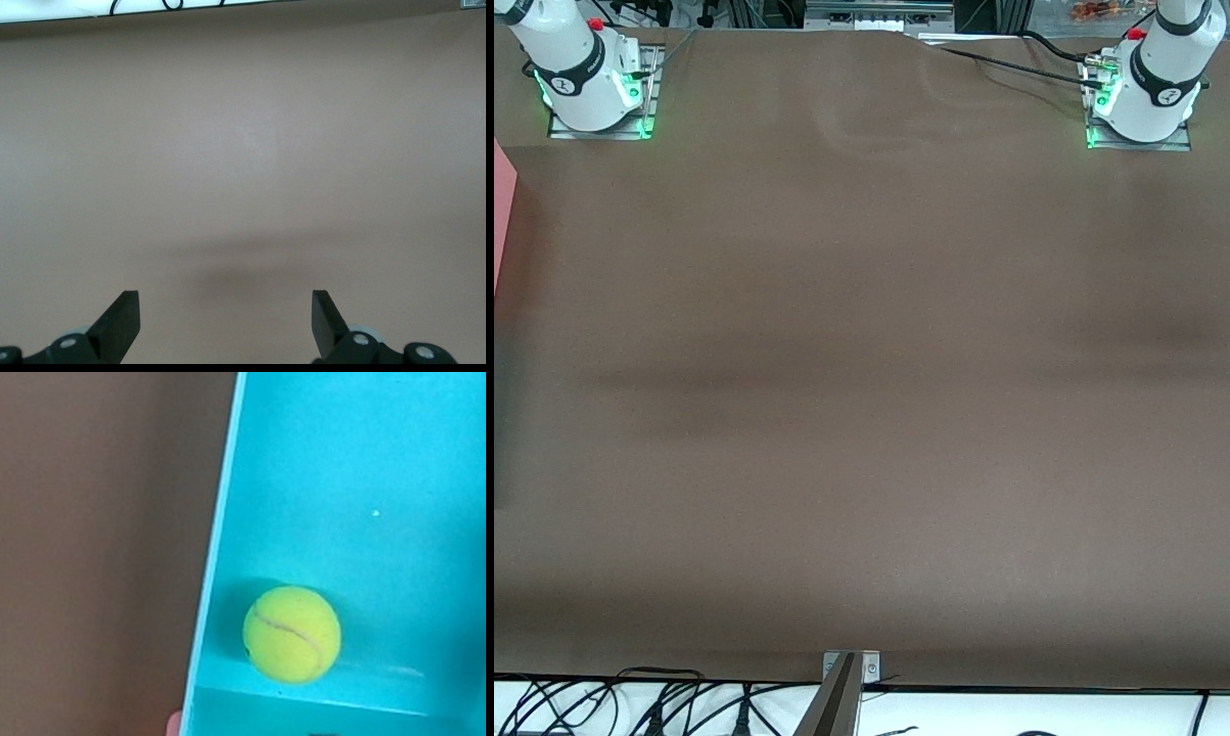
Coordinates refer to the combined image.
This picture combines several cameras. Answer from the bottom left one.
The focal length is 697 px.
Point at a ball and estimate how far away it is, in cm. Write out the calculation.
Pixel: (291, 633)
Edges: (243, 635), (341, 635)
Size in the image = 341 - 243 = 98 px
Physical size ≈ 6.5 cm
Depth = focal length * physical size / size in the image = 697 * 6.5 / 98 = 46.2 cm
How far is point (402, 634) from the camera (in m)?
0.52
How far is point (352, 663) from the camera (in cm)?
52.0
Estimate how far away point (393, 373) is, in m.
0.47
